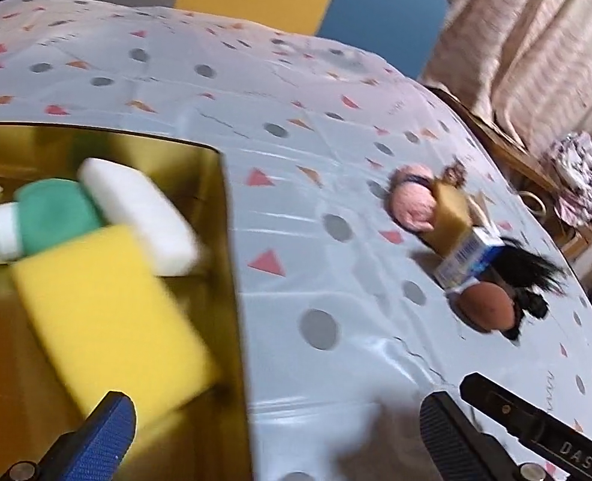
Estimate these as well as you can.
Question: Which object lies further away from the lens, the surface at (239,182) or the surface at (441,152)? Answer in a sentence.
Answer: The surface at (441,152) is the more distant one.

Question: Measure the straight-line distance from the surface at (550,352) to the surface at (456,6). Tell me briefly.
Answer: Somewhere around 1.155 metres.

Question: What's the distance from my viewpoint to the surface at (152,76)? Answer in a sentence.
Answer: That's 0.430 metres.

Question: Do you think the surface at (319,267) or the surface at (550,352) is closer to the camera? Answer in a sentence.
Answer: The surface at (319,267) is closest.

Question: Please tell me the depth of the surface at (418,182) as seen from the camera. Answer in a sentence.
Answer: That's 0.448 metres.

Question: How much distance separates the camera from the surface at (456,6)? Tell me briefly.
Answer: Close to 1.003 metres.

